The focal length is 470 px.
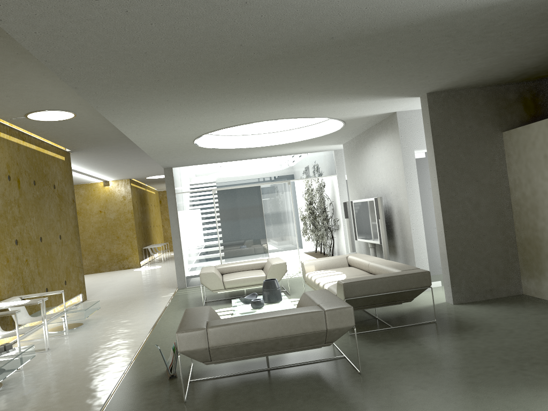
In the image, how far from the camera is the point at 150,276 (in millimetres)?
13911

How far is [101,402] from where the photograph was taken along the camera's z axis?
4.04m

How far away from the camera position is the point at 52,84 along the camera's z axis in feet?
19.0

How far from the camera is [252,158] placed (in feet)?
35.4

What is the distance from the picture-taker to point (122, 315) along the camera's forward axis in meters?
8.08

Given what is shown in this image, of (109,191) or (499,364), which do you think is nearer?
(499,364)

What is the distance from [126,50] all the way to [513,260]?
527 cm

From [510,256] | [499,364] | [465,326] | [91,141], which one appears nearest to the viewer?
[499,364]

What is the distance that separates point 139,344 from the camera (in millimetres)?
5885

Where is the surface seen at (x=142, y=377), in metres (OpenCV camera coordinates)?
(-1.28, 1.66, 4.61)

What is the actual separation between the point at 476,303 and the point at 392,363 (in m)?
2.31

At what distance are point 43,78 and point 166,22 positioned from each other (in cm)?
326

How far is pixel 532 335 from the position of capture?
4418mm

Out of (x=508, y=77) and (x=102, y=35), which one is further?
(x=508, y=77)

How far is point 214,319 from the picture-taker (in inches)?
174

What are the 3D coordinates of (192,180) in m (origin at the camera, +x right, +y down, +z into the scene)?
(-1.82, -0.57, 10.65)

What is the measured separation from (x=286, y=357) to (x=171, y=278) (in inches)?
336

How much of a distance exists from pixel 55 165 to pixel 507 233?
8.24 m

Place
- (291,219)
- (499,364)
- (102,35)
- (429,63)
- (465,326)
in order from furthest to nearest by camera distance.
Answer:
(291,219)
(465,326)
(429,63)
(499,364)
(102,35)

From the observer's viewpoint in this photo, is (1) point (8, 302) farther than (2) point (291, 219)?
No

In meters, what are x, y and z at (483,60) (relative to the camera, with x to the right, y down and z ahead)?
(2.12, -1.47, 4.81)

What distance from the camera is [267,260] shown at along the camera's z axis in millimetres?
8776

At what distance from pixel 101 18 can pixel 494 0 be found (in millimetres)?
2605
